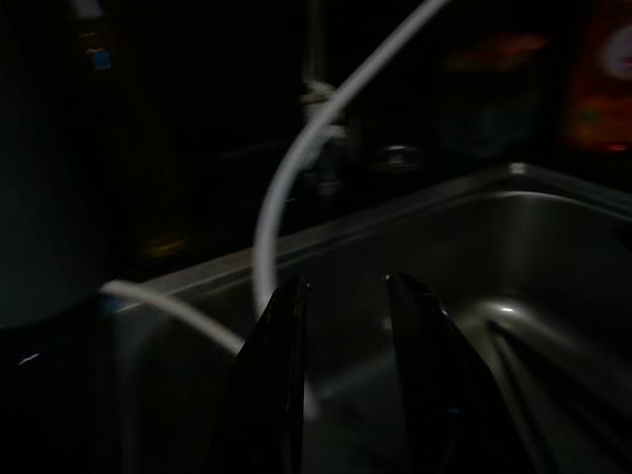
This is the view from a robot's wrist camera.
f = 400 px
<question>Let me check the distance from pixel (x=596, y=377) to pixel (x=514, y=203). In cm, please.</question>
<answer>21.8</answer>
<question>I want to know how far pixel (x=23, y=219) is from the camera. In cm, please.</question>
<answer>26.1</answer>
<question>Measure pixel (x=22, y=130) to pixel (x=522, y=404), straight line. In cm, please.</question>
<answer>53.0</answer>
